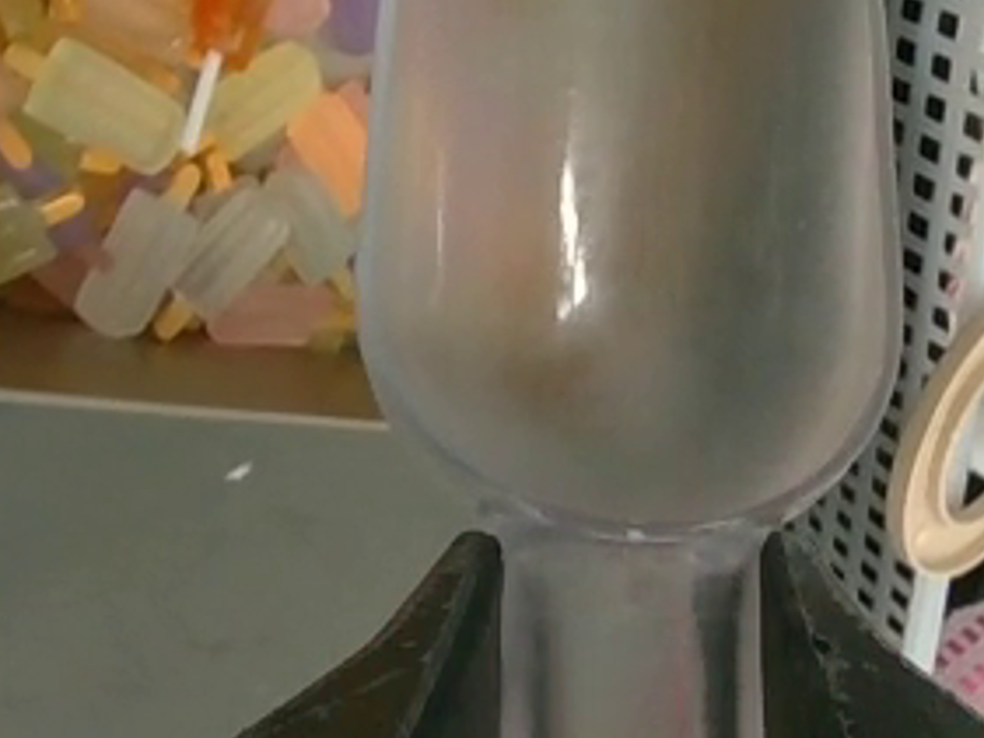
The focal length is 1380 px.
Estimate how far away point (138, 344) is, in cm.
26.5
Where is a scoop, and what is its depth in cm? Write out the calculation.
Location: (632, 320)
Opposite edges: (432, 447), (859, 447)
Apparent size = 859 - 432 = 427 px
Physical size ≈ 4.4 cm
Depth = focal length · physical size / apparent size = 1380 · 4.4 / 427 = 14.2 cm
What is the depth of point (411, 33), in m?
0.146
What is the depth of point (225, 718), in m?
0.348
